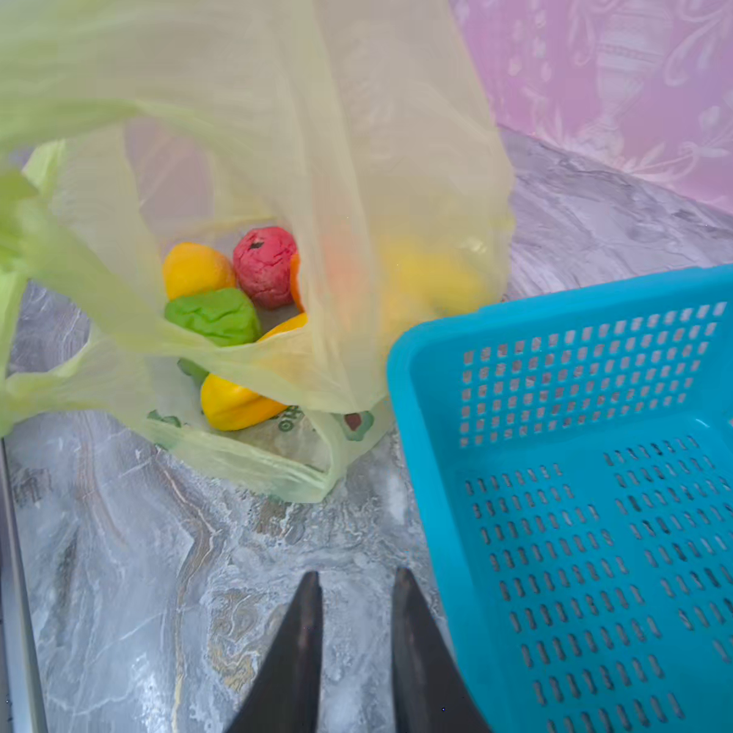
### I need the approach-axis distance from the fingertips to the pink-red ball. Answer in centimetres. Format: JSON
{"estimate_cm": 31.0}

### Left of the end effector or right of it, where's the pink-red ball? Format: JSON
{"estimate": "left"}

